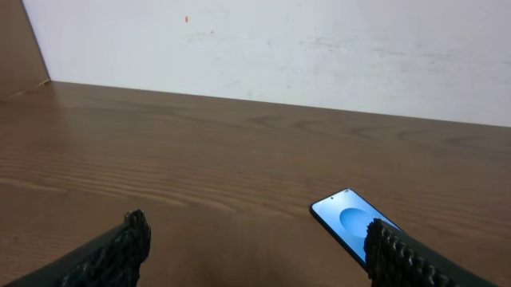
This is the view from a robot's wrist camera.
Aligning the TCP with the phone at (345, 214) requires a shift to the right.
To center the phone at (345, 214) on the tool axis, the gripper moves 11 cm to the right and 14 cm down.
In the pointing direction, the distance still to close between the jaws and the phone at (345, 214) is 18 cm.
